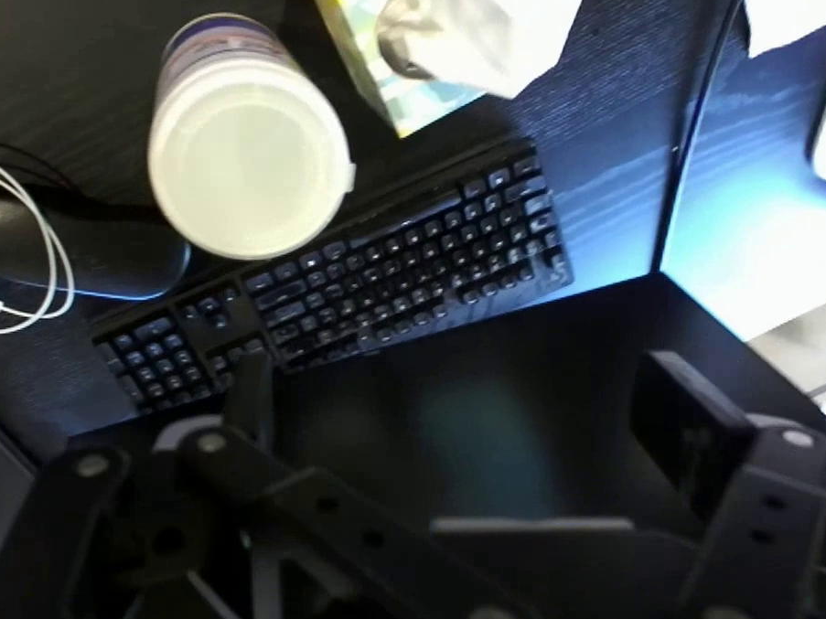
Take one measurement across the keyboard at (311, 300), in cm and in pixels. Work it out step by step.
Real size ≈ 42.1 cm
Edge pixels: (114, 377), (555, 207)
Size in the image = √((555 - 114)² + (377 - 207)²) = 473 px
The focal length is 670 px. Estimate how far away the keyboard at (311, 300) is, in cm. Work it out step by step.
Distance from the camera = focal length × real size / size in the image = 670 × 42.1 / 473 = 59.6 cm
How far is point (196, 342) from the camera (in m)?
0.598
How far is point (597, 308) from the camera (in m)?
0.569
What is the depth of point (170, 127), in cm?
33.2
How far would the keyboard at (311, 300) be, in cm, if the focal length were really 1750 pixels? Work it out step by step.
Distance from the camera = focal length × real size / size in the image = 1750 × 42.1 / 473 = 155.8 cm
